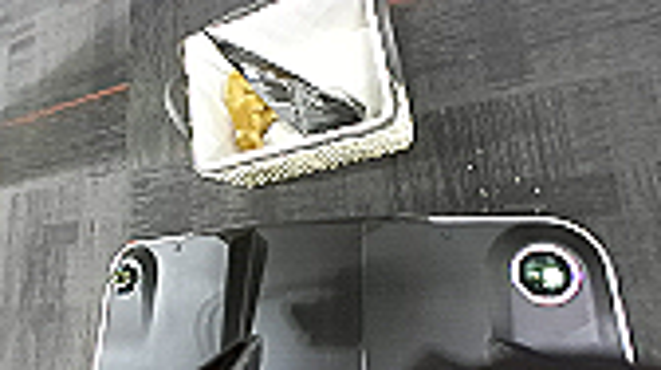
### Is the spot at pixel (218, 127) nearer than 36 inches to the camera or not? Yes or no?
yes

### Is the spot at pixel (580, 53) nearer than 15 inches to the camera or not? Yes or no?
no

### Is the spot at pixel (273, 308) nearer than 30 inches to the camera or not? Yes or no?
yes

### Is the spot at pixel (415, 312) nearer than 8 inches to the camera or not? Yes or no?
no

